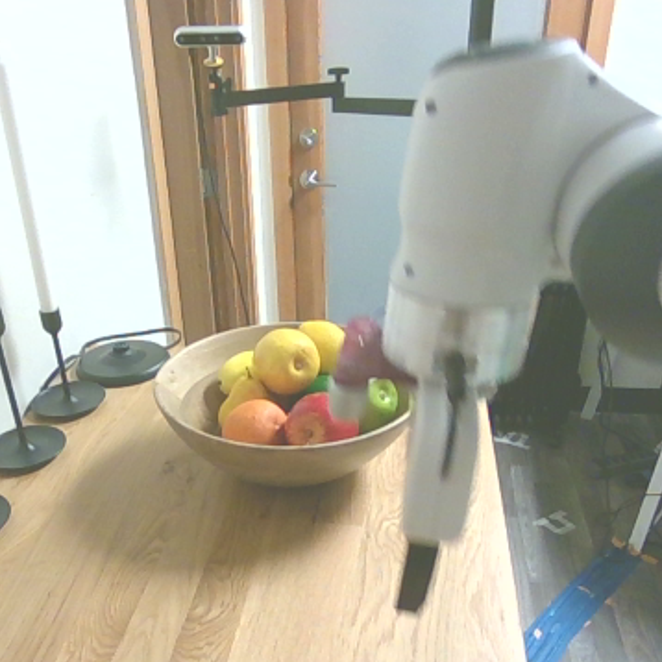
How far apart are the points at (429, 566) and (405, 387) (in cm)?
11.9
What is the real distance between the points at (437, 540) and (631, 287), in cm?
16.9
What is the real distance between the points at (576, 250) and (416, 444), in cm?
12.5
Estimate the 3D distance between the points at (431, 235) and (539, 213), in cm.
5.4
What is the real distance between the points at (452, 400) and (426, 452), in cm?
3.1
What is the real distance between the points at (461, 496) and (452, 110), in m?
0.200
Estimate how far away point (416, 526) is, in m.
0.407
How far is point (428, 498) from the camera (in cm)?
39.8
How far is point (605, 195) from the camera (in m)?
0.340
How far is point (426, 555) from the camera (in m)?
0.467
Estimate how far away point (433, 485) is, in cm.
39.5
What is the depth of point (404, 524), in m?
0.410
